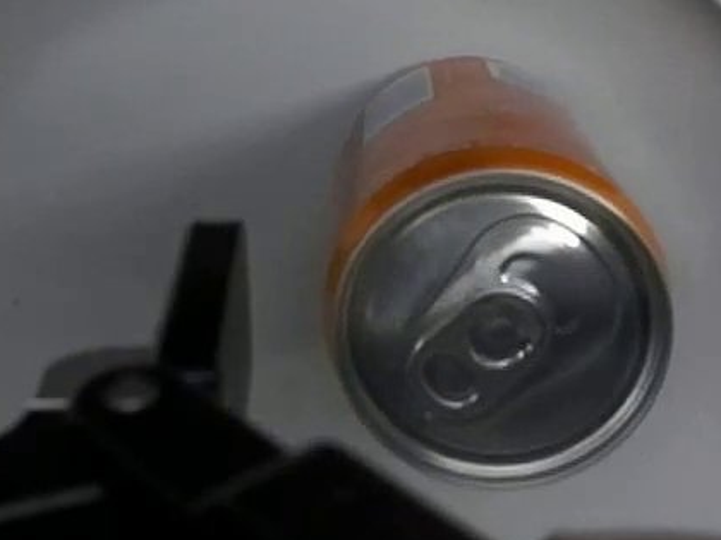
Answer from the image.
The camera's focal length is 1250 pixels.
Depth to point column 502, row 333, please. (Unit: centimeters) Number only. 20.1
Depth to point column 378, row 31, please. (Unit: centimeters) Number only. 28.8
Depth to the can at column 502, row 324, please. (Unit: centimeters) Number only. 20.1
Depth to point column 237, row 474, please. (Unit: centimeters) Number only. 10.2
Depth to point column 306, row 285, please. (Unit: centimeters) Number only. 31.2
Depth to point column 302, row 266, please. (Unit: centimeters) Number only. 31.0
